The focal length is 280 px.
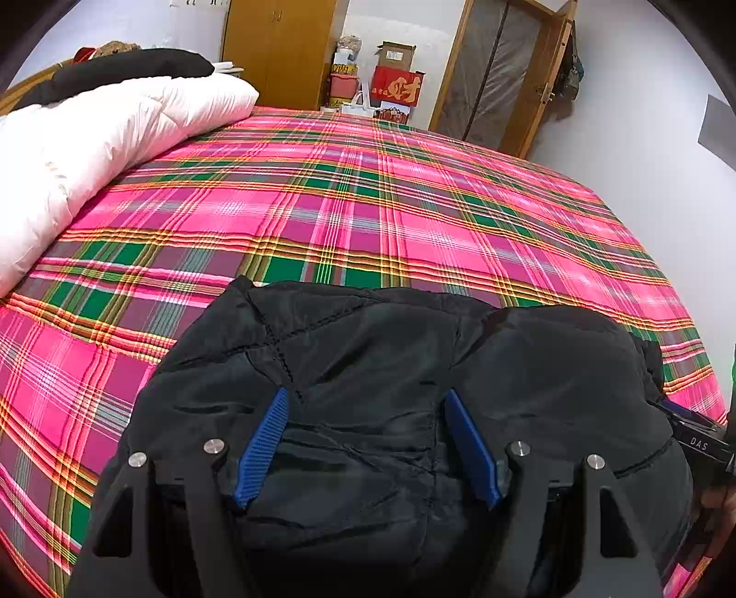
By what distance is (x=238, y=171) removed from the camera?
39.1 cm

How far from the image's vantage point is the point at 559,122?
4.950 ft

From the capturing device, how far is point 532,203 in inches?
21.84

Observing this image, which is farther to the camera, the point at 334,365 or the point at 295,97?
the point at 295,97

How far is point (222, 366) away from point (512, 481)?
13.9 centimetres

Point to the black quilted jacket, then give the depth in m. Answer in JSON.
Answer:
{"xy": [395, 382], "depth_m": 0.142}

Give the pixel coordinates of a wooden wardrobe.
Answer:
(280, 50)

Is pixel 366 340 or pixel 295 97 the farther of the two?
pixel 295 97

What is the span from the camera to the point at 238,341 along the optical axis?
146 mm

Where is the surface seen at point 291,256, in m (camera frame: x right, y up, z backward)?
(-0.072, 0.060, -0.270)

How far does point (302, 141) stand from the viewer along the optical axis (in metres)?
0.54

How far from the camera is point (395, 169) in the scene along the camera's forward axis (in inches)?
19.39

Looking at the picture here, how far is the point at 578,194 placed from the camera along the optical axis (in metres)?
0.70

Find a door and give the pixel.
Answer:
[539, 75]

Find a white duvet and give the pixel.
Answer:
(92, 137)

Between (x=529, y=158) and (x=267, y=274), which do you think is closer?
(x=267, y=274)

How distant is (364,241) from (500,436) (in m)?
0.26

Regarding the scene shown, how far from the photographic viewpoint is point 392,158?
537 millimetres

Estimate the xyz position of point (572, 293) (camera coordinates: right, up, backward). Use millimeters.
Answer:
(304, 34, -331)

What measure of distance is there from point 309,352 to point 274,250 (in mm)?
161

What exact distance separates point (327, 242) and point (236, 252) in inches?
3.80
